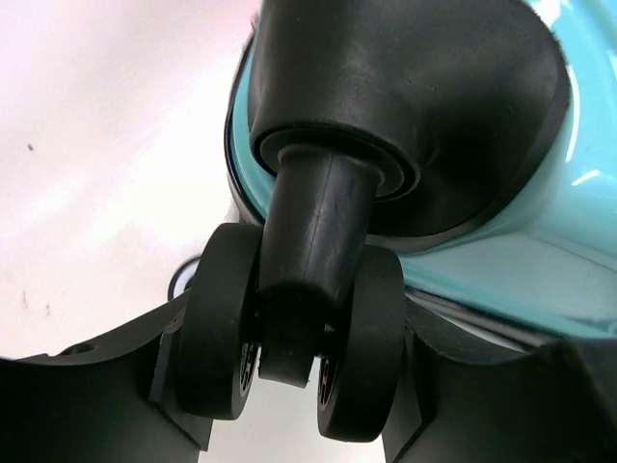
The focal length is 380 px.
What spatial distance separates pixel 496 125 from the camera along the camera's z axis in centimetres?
8.1

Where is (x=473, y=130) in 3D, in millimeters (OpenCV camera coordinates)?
(35, -23, 82)

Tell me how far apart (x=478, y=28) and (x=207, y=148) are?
0.252 m

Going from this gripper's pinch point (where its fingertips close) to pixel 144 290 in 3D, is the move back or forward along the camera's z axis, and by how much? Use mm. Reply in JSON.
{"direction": "forward", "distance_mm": 122}

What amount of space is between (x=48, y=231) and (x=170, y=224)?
0.272 feet

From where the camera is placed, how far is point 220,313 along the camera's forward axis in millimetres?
79

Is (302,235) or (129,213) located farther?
(129,213)

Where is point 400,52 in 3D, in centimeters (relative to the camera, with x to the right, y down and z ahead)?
(1.7, -3.6, 7.3)

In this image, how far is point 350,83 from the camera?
0.070 meters

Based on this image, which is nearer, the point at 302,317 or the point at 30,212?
the point at 302,317

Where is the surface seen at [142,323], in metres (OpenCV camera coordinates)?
(-0.041, 0.021, 0.092)

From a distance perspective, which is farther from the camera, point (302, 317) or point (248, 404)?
point (248, 404)

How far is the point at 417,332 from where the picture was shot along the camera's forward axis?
0.083m

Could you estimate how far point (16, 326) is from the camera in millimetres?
253

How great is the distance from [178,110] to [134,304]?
0.153 metres

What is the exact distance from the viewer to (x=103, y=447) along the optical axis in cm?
6.3

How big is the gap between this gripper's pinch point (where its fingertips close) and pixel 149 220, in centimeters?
17.6

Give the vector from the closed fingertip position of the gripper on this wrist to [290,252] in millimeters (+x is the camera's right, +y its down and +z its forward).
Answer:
(2, -13, -75)

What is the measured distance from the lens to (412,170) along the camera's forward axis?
0.254ft

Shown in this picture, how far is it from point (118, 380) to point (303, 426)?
9.72 inches

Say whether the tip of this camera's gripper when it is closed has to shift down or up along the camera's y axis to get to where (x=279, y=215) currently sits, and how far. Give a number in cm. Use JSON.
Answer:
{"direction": "up", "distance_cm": 2.1}

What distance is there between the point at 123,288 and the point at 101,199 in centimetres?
6.8

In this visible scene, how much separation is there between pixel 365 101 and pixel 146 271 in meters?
0.247

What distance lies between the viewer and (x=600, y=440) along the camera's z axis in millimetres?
33

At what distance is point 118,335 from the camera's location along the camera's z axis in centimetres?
8.4
